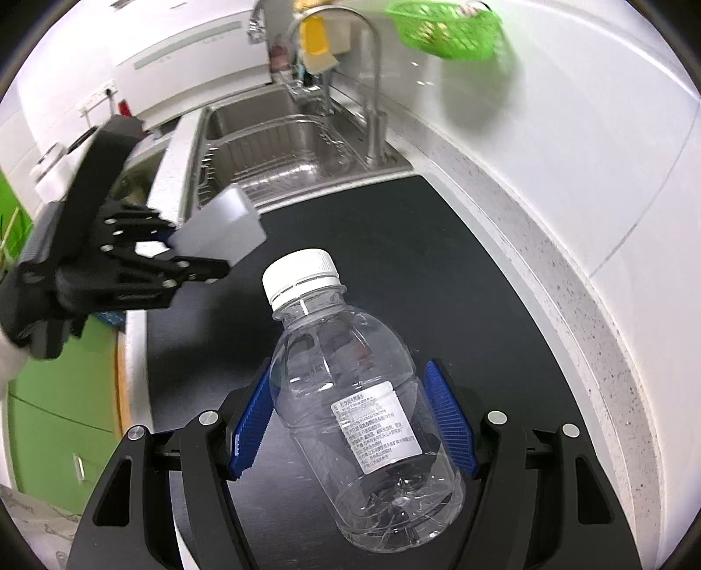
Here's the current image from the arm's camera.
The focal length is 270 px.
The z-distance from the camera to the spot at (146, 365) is 9.5 inches.
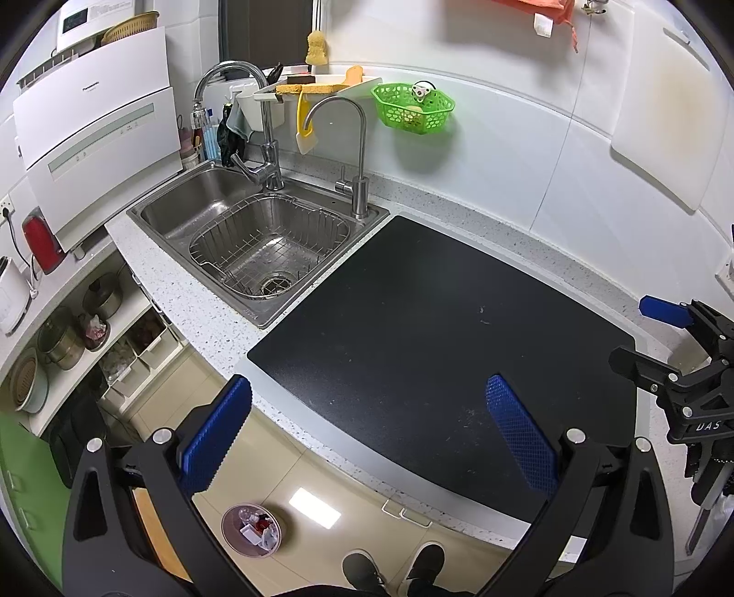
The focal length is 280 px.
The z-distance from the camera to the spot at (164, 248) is 20.5 inches.
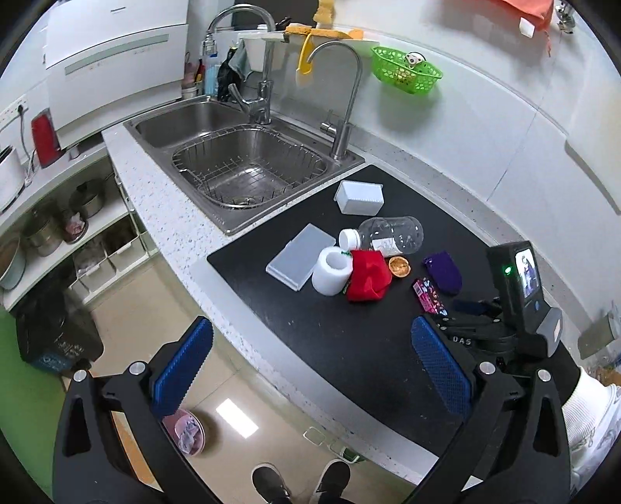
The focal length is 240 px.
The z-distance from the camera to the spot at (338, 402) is 8.4 inches.
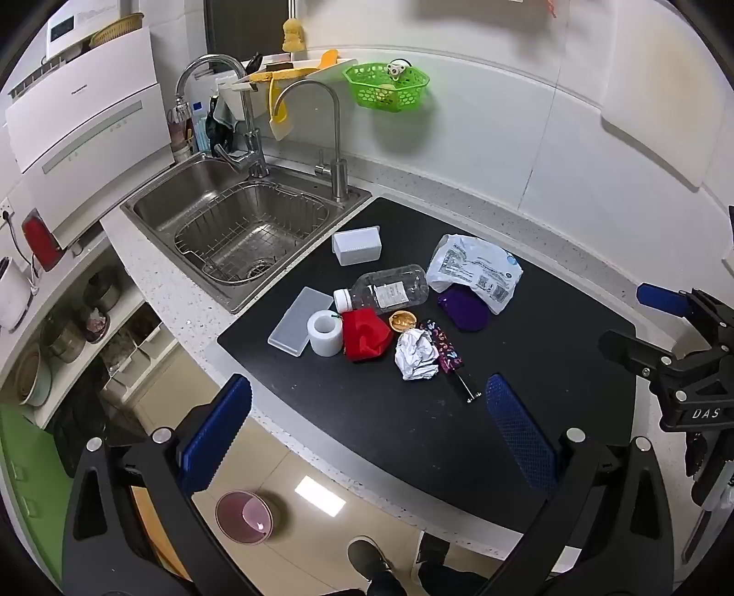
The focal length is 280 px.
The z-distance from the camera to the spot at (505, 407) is 3.5 inches.
